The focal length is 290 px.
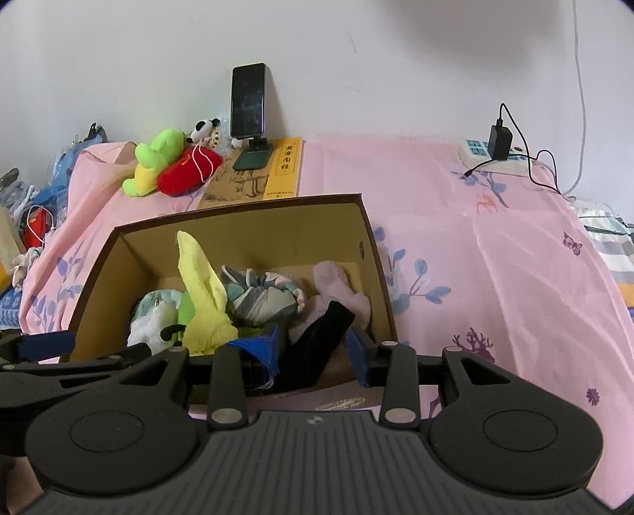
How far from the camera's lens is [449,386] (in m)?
0.07

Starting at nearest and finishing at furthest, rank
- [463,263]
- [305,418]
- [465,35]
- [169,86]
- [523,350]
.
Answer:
[305,418], [523,350], [463,263], [465,35], [169,86]

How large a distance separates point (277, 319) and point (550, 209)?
54.7cm

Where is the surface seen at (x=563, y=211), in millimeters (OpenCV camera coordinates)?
(495, -93, 434)

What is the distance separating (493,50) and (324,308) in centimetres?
64.1

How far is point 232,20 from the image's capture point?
0.43 m

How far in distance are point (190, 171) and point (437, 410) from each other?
0.58 metres

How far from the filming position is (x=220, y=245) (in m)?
0.36

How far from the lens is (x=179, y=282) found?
391mm

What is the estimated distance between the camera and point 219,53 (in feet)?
1.60

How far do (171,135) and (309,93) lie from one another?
0.32m

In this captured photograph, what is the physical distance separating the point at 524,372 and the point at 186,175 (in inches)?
25.79

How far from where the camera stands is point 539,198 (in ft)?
1.52

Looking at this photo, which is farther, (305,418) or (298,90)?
(298,90)

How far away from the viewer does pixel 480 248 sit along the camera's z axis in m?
0.39

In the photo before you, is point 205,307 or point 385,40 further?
point 385,40

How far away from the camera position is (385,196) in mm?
489

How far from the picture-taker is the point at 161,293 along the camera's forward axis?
1.178 feet

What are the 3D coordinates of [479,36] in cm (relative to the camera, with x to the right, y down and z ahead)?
(34.1, -46.6, 41.8)

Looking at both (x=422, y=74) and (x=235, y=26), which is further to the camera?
(x=422, y=74)

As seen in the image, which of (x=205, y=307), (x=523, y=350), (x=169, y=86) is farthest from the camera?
(x=169, y=86)

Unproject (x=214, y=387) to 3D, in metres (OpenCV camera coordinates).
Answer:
(-0.026, 0.033, 0.066)

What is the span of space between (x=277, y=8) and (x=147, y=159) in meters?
0.40
